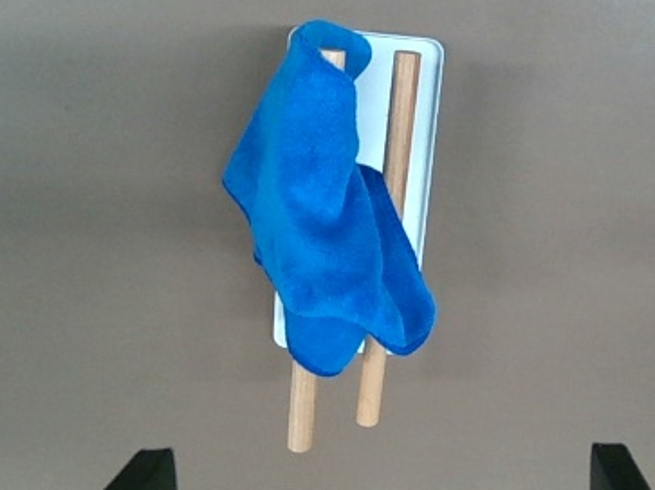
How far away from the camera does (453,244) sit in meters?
0.524

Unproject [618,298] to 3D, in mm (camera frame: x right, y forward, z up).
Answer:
(229, 531, -43)

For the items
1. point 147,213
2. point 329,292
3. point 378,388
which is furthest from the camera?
point 147,213

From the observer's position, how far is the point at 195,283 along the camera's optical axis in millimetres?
546

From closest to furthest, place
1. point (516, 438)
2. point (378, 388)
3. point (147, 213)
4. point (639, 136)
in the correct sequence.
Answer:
1. point (378, 388)
2. point (639, 136)
3. point (147, 213)
4. point (516, 438)

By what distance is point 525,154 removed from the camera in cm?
49.6

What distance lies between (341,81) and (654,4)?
0.258m

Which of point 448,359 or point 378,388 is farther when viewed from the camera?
point 448,359

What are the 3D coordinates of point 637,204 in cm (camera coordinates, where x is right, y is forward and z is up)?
(23.5, 50.4, 3.0)

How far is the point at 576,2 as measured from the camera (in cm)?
45.6

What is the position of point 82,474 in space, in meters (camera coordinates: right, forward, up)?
(-0.194, 0.608, -0.183)

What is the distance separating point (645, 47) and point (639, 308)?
20.6cm

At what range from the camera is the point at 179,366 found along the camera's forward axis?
571 millimetres

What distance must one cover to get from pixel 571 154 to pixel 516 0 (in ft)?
0.388

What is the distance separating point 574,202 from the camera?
50.6 cm

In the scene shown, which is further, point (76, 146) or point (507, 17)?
point (76, 146)

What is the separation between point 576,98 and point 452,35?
0.333 feet

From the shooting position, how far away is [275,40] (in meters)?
0.479

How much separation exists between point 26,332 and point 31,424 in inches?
3.13

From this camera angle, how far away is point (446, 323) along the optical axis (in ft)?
1.795

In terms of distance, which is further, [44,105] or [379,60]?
[44,105]

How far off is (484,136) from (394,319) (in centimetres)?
17.8

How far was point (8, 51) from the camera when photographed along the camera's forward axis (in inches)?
19.44
